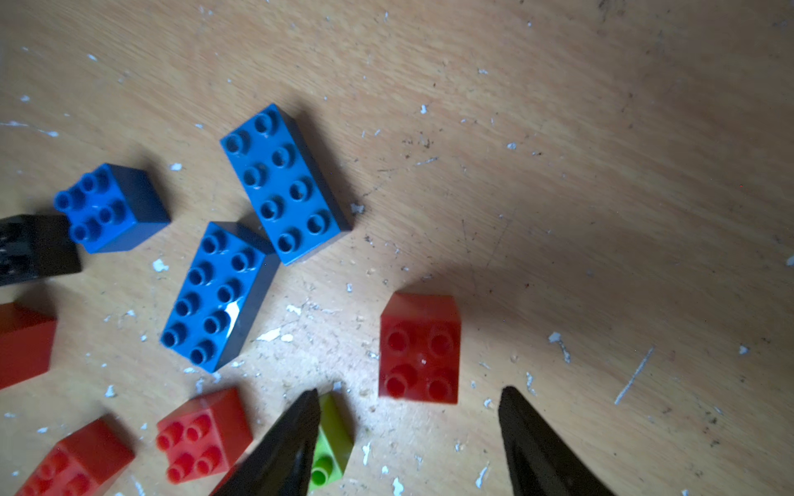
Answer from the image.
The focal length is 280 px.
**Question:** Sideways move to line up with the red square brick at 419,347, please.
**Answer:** 6mm right

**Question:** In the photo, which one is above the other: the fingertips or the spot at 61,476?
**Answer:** The fingertips

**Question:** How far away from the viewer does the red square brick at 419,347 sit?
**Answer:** Approximately 105mm

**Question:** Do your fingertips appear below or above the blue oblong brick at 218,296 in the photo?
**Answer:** Below

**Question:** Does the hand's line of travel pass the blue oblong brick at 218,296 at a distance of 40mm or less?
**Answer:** No

